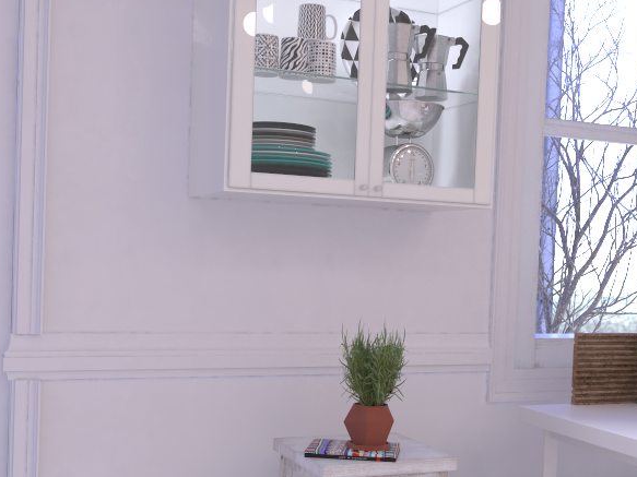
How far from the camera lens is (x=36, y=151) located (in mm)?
2758

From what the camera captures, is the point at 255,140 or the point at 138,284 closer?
the point at 255,140

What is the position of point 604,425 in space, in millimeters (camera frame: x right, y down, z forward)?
(821, 536, 2711)

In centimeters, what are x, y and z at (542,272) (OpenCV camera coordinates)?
(139, 21, 594)

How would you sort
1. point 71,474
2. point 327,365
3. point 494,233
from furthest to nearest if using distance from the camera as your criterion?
1. point 494,233
2. point 327,365
3. point 71,474

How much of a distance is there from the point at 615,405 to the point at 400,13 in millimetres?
1436

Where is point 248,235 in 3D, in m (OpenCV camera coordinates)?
(-0.21, -0.01, 3.01)

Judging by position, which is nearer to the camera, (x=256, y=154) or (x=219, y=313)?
(x=256, y=154)

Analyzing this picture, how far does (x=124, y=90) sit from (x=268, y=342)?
86 cm

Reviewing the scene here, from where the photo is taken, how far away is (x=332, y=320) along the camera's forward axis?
3106mm

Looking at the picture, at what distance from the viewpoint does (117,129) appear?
9.40 feet

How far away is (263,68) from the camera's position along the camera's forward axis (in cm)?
261

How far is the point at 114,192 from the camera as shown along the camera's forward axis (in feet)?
9.39

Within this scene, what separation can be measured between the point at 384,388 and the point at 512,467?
3.25ft

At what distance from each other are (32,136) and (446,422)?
1603mm

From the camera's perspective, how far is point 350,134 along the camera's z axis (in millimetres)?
2698

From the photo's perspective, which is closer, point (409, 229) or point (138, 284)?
point (138, 284)

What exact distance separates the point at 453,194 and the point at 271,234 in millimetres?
592

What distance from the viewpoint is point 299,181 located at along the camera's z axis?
104 inches

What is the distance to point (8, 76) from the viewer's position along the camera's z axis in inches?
110

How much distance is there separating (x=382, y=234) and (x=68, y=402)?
110 centimetres

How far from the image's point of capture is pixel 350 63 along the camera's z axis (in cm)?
270

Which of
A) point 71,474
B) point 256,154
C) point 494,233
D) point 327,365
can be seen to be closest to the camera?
point 256,154
